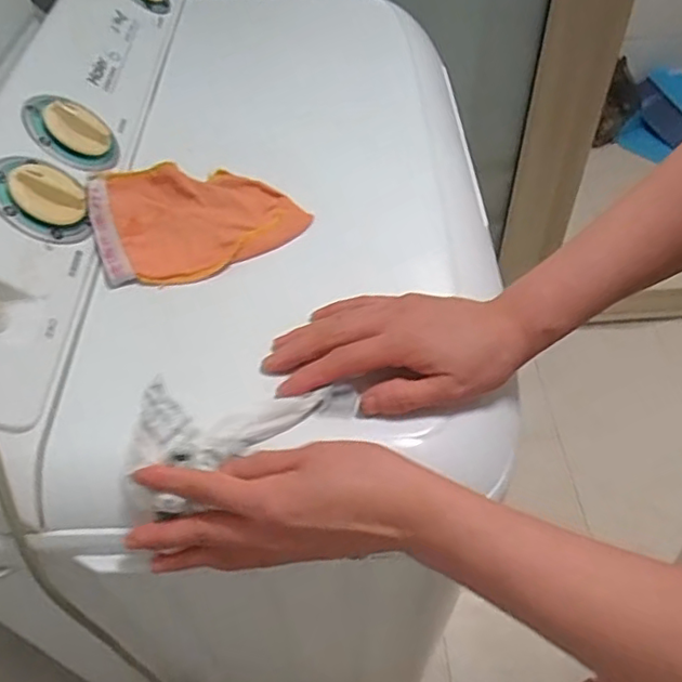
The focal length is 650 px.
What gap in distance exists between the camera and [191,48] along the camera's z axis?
0.717 meters

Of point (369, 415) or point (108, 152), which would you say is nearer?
point (369, 415)

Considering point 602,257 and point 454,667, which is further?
point 454,667

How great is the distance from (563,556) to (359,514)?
9.8cm

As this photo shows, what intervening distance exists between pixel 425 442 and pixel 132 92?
1.501ft

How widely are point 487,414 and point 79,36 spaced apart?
513 millimetres

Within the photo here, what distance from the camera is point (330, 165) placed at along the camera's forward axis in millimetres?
869

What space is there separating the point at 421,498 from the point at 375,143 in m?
0.651

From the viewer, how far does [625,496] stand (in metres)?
1.347

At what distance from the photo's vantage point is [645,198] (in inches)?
15.22

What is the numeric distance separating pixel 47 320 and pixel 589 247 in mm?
351

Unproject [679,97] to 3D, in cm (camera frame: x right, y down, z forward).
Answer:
(98.6, -70.8, 189.0)

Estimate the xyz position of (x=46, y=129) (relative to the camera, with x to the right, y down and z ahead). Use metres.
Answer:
(-0.233, -0.167, 0.512)

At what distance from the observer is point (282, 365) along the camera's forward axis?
41.6 cm

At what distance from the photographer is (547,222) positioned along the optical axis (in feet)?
4.126

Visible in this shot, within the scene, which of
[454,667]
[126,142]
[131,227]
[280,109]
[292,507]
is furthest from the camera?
[454,667]

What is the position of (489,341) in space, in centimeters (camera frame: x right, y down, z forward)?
(9.0, 0.0, 39.2)

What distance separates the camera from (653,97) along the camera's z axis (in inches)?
74.21

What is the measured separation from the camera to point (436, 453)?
39.8 centimetres

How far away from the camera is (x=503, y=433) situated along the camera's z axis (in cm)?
42.0

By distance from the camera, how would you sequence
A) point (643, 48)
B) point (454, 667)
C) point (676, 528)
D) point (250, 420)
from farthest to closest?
point (643, 48), point (676, 528), point (454, 667), point (250, 420)

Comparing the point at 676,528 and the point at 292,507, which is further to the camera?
the point at 676,528

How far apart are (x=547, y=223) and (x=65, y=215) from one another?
39.24 inches
